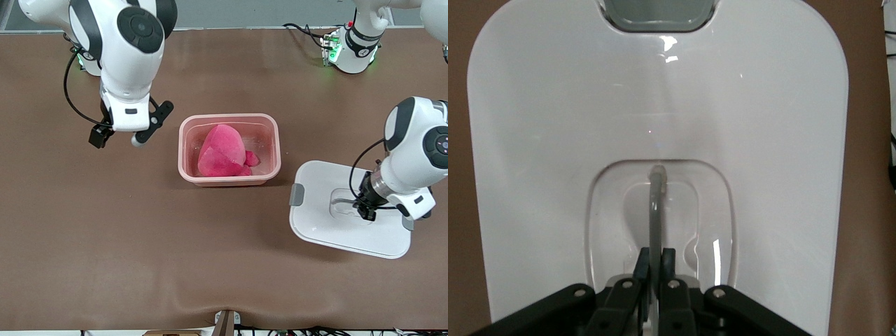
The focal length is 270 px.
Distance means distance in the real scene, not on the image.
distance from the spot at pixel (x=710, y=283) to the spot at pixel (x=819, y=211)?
8.3 centimetres
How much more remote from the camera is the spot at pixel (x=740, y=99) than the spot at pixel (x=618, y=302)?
5.7 centimetres
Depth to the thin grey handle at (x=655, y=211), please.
15.7 centimetres
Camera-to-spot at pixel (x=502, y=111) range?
16.1 centimetres
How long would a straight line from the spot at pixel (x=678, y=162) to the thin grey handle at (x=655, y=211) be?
3.3 centimetres
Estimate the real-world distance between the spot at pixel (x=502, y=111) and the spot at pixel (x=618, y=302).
13.2 centimetres
